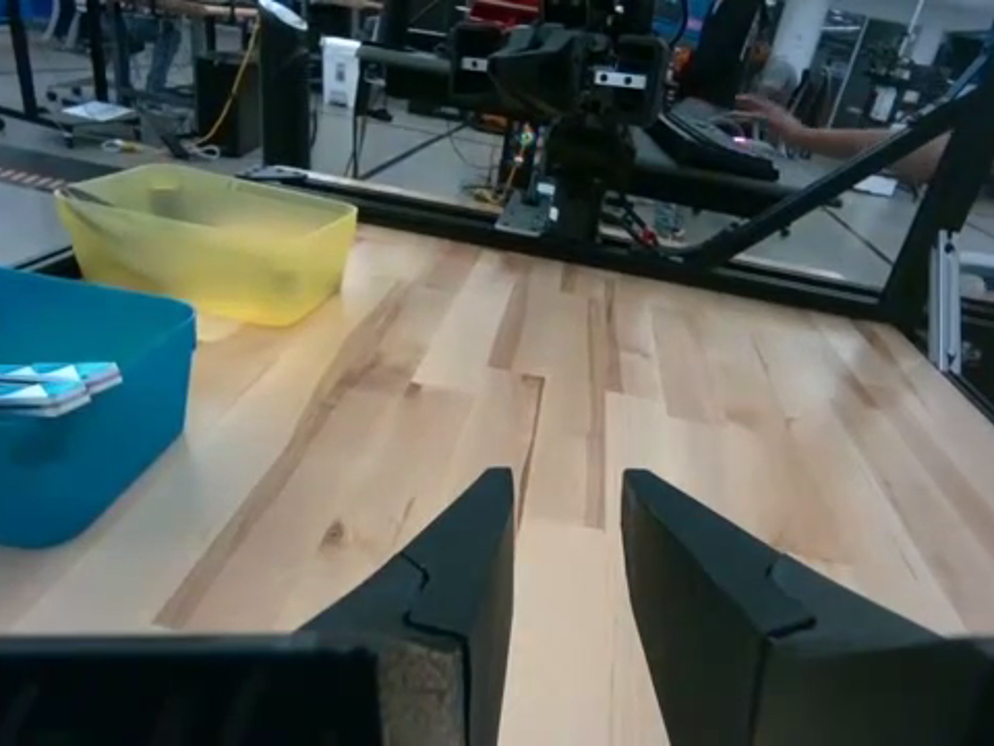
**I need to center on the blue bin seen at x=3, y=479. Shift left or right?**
To bring the tool in line with the blue bin seen at x=3, y=479, nudge it left.

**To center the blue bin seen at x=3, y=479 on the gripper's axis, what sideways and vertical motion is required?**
The alignment correction needed for the blue bin seen at x=3, y=479 in gripper coordinates is 20.3 cm to the left and 6.7 cm down.

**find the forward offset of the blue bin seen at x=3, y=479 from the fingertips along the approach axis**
The remaining forward travel before the fingers are even with the blue bin seen at x=3, y=479 is 12.7 cm.

